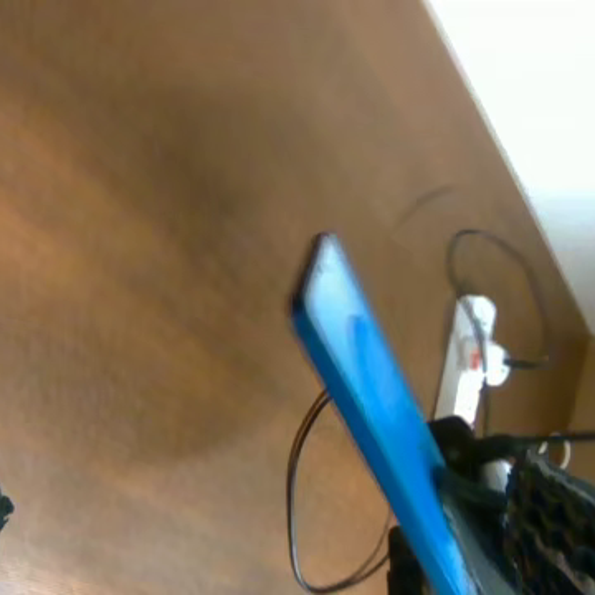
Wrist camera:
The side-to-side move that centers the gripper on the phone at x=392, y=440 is 5 centimeters right.
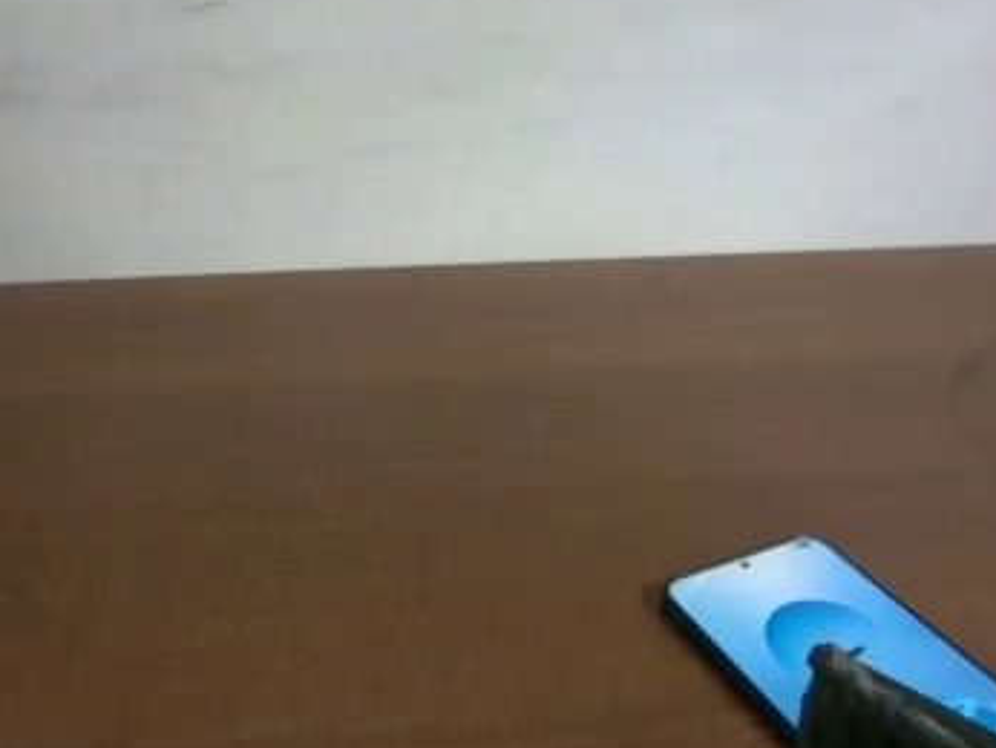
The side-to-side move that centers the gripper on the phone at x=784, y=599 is 15 centimeters right.
